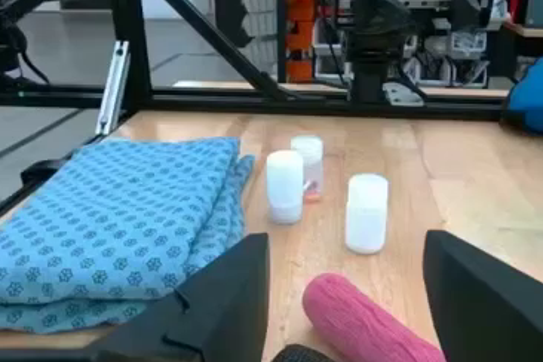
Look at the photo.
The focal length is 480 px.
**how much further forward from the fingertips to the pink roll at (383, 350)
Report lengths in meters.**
About 0.109 m

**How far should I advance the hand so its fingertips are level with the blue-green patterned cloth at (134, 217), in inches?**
About 8.8 in

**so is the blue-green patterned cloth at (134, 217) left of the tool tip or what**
Yes

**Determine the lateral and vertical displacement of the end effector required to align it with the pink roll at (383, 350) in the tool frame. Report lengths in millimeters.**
Right by 34 mm, then down by 126 mm

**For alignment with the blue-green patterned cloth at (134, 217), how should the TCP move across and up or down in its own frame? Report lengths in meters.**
Left by 0.133 m, then down by 0.103 m

